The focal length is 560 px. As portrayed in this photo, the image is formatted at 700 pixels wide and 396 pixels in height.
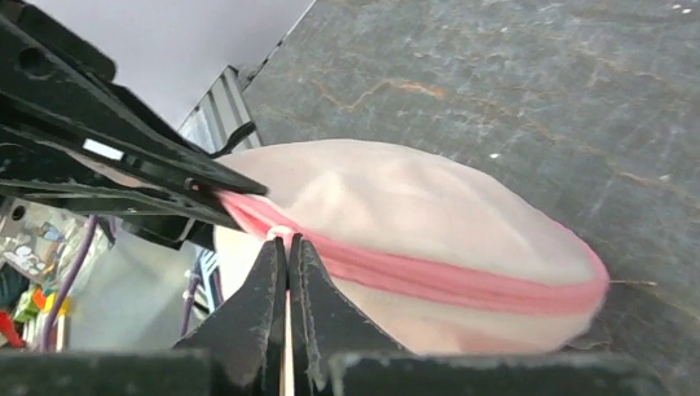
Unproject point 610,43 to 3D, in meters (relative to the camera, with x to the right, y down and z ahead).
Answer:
(0.159, -0.095, 0.357)

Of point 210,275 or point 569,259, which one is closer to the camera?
point 569,259

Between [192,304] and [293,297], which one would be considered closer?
[293,297]

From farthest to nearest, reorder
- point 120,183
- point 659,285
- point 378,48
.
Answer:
point 378,48
point 659,285
point 120,183

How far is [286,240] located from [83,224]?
0.732 m

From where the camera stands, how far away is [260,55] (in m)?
0.764

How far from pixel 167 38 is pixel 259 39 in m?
0.123

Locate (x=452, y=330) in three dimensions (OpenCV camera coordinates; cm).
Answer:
(3.2, 4.2, 18.1)

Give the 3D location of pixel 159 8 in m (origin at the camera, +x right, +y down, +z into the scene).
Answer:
(-0.241, -0.240, 0.683)

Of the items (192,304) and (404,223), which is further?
(192,304)

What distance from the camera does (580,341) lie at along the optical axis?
0.974 ft

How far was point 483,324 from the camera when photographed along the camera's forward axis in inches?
7.24

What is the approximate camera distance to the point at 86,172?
0.522ft

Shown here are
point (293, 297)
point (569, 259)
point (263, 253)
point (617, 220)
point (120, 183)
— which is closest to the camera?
point (293, 297)

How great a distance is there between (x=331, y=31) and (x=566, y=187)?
0.346 metres

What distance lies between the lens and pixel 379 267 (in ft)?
0.554

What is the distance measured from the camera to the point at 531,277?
186 mm

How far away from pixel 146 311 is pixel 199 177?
510 mm

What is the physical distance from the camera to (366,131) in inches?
19.24

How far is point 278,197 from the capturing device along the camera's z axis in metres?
0.181

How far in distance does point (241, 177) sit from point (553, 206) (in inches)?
8.72

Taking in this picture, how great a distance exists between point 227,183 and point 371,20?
0.421m

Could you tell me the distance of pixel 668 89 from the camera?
12.60 inches
